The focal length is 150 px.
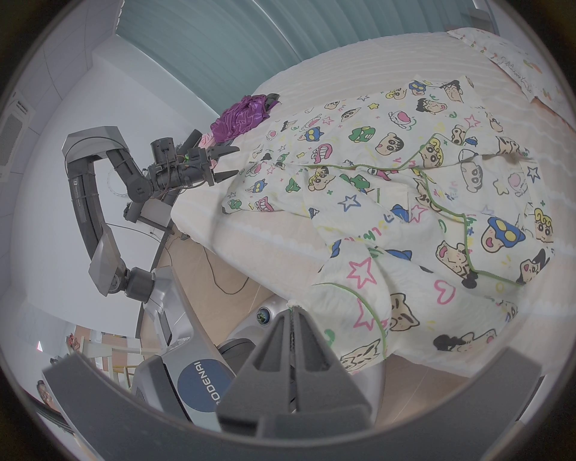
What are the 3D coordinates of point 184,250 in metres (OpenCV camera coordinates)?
(-1.190, 0.224, 1.584)

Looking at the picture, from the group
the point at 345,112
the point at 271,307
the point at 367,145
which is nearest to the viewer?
the point at 367,145

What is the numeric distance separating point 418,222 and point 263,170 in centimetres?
31.7

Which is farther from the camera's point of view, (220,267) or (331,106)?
(220,267)

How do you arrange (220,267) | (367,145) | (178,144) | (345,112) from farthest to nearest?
(178,144)
(220,267)
(345,112)
(367,145)

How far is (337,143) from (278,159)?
147 mm

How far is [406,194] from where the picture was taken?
0.158 meters

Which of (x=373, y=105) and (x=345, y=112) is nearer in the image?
(x=373, y=105)

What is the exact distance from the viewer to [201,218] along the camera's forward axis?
486 millimetres

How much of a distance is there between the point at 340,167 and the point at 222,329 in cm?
104.5

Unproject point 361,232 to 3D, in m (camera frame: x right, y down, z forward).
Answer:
(0.080, 0.002, 0.158)

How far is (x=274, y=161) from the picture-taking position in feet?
1.162

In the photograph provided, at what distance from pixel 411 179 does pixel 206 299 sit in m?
1.279

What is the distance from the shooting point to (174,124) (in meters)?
1.712

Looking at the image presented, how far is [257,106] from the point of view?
0.543 m

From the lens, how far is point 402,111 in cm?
19.9

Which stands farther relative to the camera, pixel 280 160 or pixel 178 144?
pixel 178 144

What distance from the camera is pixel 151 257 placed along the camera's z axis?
2.083 m

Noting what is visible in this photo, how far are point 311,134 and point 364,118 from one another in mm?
120

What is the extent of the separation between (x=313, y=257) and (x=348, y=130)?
0.825ft

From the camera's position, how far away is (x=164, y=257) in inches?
78.73

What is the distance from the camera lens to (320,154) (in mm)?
267

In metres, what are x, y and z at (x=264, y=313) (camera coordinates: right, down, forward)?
(-0.062, 0.223, 0.389)
